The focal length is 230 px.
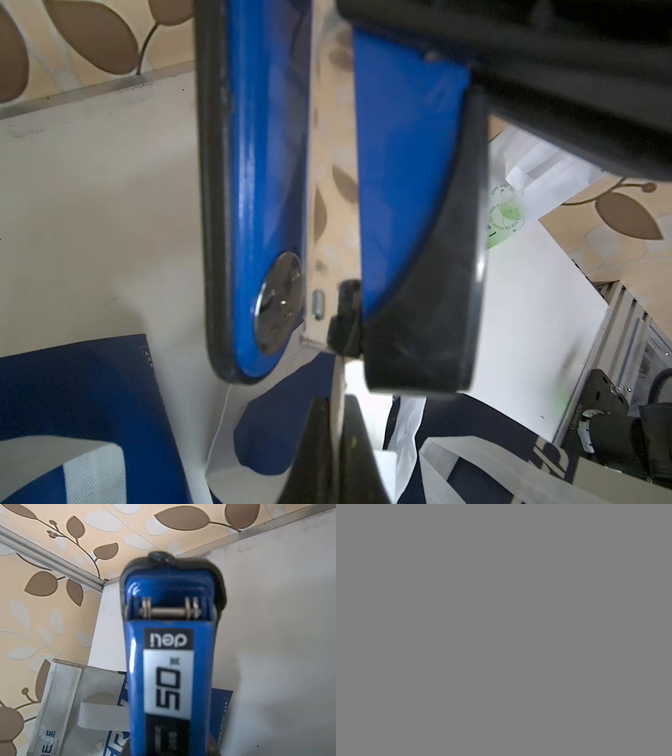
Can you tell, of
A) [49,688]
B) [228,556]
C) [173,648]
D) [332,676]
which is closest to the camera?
[173,648]

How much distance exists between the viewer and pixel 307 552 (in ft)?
1.223

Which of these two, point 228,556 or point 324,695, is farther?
point 228,556

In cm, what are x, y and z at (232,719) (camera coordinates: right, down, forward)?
(10.6, 13.6, 38.4)

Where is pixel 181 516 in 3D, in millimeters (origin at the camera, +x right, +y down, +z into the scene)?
(28, -218, 465)

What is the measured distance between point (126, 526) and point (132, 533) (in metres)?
0.025

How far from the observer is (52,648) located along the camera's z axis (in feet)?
2.303

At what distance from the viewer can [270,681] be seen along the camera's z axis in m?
0.361

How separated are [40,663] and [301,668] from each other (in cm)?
66.1

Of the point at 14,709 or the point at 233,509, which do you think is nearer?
the point at 233,509

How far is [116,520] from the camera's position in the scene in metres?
0.505

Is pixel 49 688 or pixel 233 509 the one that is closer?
pixel 49 688

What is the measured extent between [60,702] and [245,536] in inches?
16.95

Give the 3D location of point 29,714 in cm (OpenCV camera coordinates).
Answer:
(-38.9, 21.9, 64.5)

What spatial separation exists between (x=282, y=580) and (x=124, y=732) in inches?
12.97

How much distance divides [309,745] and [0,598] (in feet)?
2.404

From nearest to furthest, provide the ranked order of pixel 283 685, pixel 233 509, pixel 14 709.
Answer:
pixel 283 685, pixel 233 509, pixel 14 709

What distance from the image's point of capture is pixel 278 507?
41.5cm

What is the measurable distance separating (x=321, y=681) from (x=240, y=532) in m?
0.302

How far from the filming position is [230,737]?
378mm

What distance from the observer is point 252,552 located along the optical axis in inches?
17.29

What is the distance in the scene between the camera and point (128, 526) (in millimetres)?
522

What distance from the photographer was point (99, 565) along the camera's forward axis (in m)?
0.703
